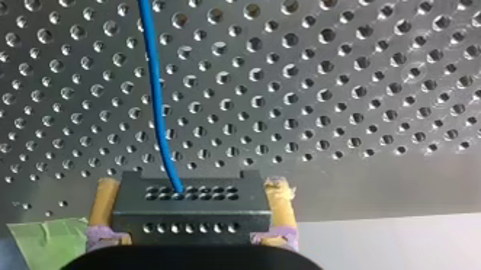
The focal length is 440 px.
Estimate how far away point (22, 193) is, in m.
0.341
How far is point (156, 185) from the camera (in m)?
0.119
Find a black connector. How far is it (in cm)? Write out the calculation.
Location: (191, 214)
Opposite edges: (114, 207), (268, 207)
Size in the image = 268 - 114 = 154 px
Actual size ~ 3.9 cm
Distance from the camera = focal length * actual size / size in the image = 440 * 3.9 / 154 = 11.1 cm
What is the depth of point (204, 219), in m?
0.109
